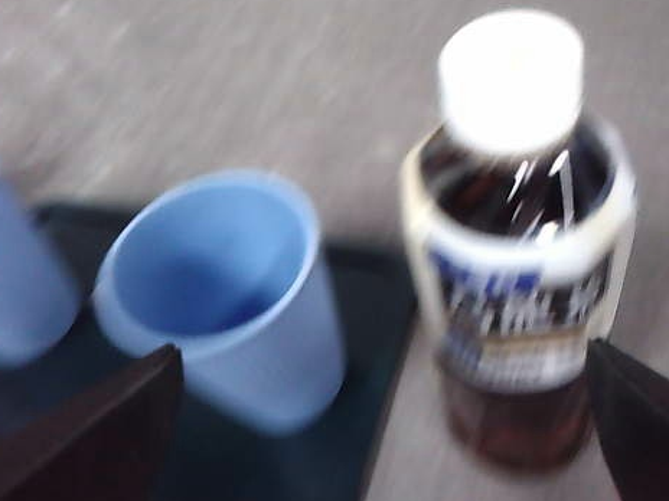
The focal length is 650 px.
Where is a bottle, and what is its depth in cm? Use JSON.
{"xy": [518, 193], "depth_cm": 14.8}
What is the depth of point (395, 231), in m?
0.37
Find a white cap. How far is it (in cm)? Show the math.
Position in the image: (511, 68)
Endpoints: (440, 82), (581, 82)
Span in pixels = 581 - 440 = 141 px
True span ≈ 3.0 cm
Depth = focal length * true span / span in pixels = 650 * 3.0 / 141 = 13.8 cm
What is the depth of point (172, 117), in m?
0.47
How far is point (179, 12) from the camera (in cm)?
55.1
